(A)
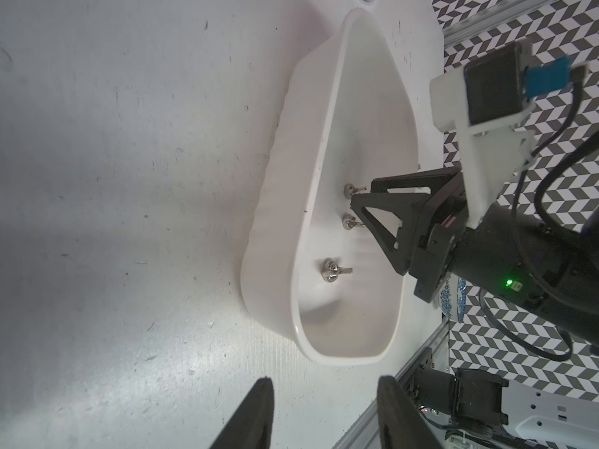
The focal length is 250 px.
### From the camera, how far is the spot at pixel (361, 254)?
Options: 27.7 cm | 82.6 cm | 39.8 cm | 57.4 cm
27.7 cm

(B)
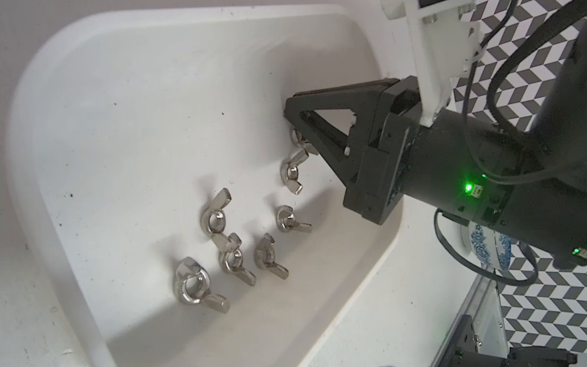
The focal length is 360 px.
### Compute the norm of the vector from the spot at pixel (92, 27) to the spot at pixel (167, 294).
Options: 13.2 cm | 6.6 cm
13.2 cm

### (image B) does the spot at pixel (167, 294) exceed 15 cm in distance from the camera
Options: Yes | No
Yes

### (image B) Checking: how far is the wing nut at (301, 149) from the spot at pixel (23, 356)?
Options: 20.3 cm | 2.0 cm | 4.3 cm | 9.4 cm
20.3 cm

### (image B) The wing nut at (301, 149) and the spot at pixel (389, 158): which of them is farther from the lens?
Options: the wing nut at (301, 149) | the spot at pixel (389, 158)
the wing nut at (301, 149)

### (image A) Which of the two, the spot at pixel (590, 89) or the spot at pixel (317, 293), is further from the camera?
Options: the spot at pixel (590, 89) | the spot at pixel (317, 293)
the spot at pixel (590, 89)

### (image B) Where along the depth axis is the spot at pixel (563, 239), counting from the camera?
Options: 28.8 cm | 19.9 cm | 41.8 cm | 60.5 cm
19.9 cm

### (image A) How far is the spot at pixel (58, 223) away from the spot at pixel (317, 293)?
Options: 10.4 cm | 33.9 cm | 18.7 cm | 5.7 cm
18.7 cm

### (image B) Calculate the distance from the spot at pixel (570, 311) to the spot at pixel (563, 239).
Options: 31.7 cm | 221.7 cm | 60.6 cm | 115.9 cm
60.6 cm

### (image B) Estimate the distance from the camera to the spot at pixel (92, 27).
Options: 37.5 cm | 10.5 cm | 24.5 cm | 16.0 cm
10.5 cm

